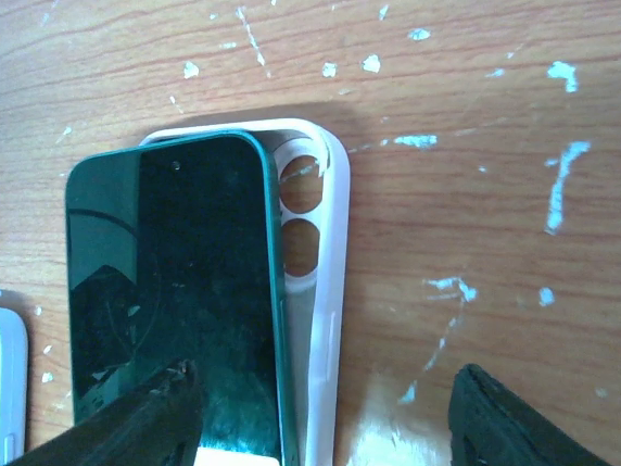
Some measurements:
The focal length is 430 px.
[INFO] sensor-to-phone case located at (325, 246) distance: 108 mm.
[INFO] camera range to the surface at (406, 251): 106 mm.
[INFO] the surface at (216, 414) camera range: 112 mm.
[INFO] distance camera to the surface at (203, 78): 139 mm.
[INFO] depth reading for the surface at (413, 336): 105 mm.
